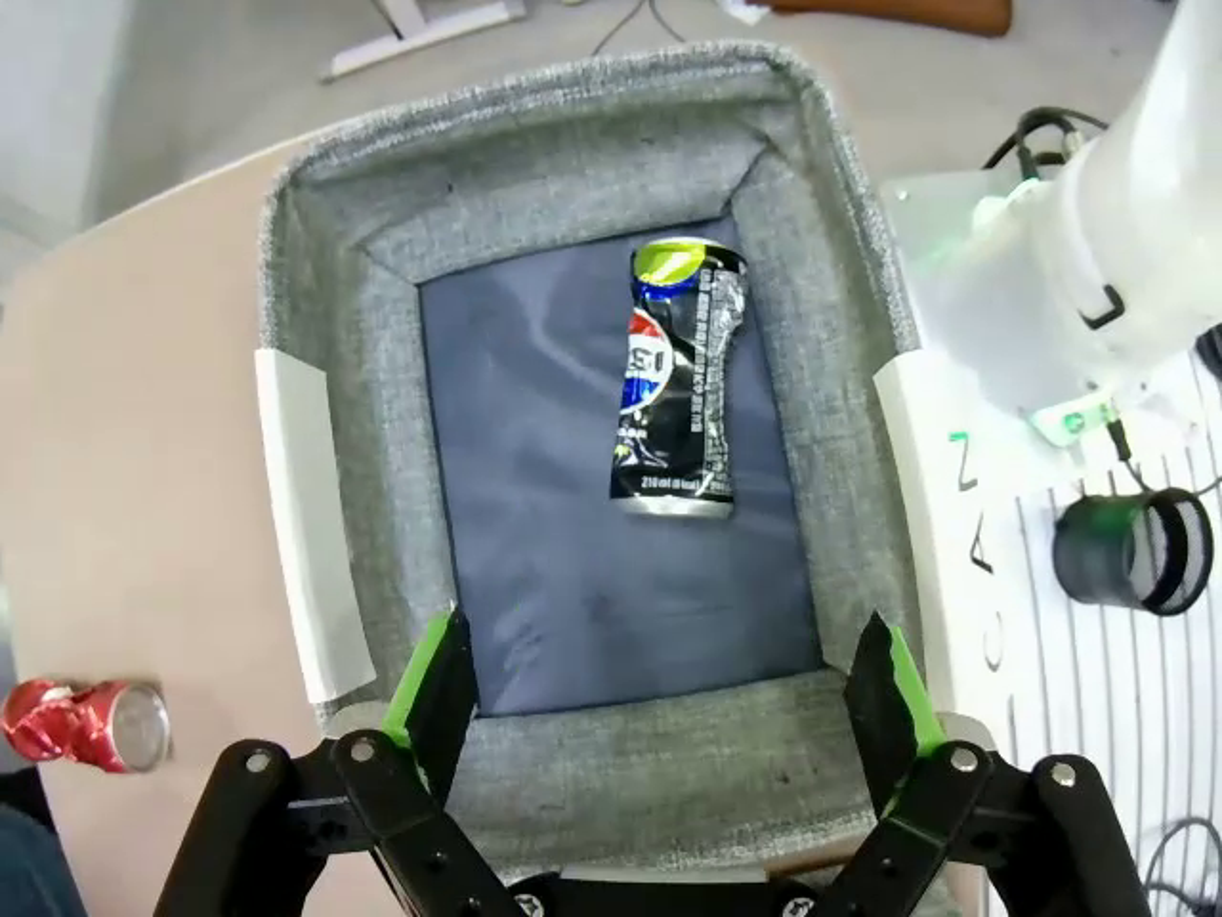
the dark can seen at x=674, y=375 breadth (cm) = 4.1
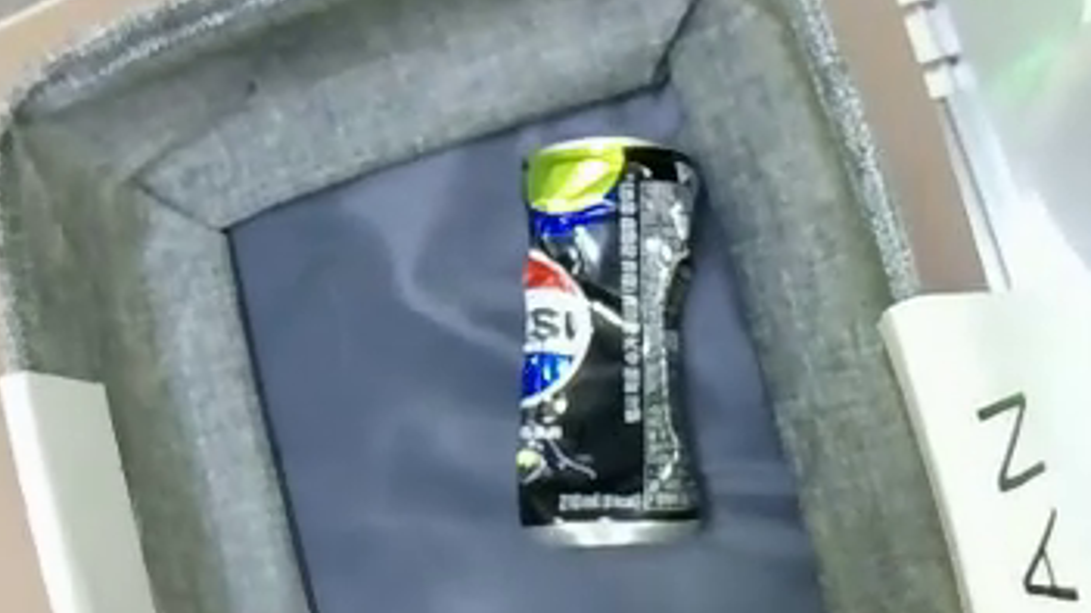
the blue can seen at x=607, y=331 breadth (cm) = 4.3
